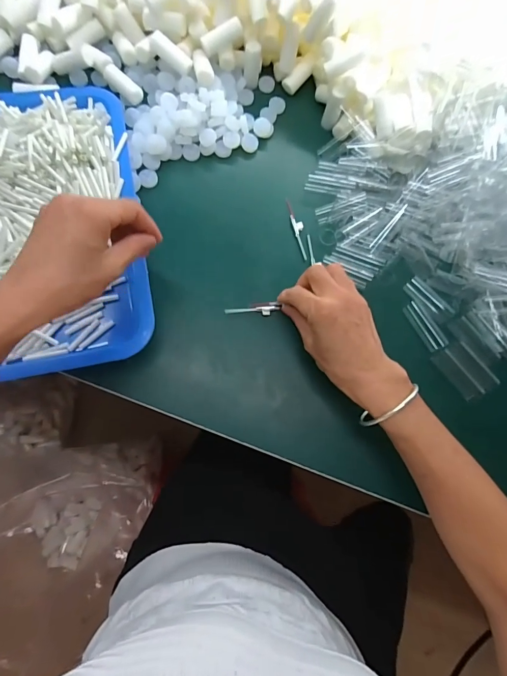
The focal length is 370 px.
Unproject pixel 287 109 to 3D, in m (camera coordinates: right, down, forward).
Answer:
(0.045, -0.300, 0.482)

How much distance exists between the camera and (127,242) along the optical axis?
11.90 inches

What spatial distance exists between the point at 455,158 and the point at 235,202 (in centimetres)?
24.8

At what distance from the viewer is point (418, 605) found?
1.06 m

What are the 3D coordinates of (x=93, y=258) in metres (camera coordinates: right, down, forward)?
(-0.117, -0.058, 0.268)

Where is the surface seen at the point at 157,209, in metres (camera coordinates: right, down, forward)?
(-0.113, -0.151, 0.430)

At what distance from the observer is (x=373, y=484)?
35.5cm

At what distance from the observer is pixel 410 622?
3.483ft

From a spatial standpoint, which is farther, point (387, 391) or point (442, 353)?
point (442, 353)

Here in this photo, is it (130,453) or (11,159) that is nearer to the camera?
(11,159)

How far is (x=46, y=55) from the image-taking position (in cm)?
45.2

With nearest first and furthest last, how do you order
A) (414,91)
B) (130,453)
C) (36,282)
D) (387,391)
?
(36,282), (387,391), (414,91), (130,453)

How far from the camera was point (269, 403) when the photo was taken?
377 millimetres

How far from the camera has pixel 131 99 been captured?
44.9cm

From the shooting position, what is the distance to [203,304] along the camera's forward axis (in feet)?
1.32

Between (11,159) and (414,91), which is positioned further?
(414,91)

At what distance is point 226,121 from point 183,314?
0.816 feet

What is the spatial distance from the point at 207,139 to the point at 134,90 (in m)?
0.11

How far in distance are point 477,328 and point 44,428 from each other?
972 mm

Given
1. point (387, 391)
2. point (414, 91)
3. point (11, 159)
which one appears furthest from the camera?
point (414, 91)

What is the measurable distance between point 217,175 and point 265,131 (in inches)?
3.26

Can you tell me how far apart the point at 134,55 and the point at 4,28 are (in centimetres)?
16.3

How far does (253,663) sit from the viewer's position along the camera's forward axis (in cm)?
25.0
